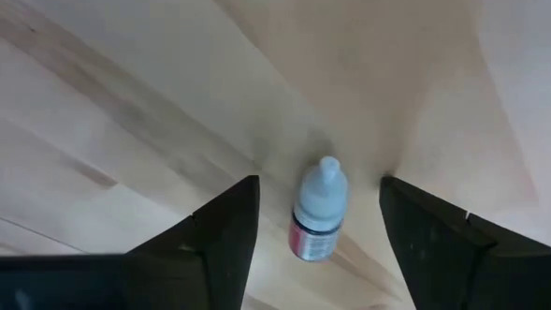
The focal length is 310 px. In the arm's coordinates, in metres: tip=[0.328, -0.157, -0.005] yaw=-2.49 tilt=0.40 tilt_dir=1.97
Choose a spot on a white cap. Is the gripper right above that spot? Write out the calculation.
White cap: pixel (321, 203)
Spot straight below the gripper: (327, 191)
Error right in the image: about -0.002 m
Error up in the image: about 0.001 m
Image right, in the arm's axes = (cos(yaw), sin(yaw)) = (cos(-2.49), sin(-2.49)) = (-0.795, -0.606)
Image up, in the arm's axes = (-sin(yaw), cos(yaw)) = (0.606, -0.795)
Move = error right * image right + error up * image up = -0.002 * (-0.795, -0.606) + 0.001 * (0.606, -0.795) = (0.002, 0.000) m
Goal = tip + move = (0.328, -0.157) + (0.002, 0.000) = (0.330, -0.157) m
Distance to move = sqrt(0.002^2 + 0.000^2) = 0.002 m
Lined up (within 0.02 m)? 0.002 < 0.02, so yes
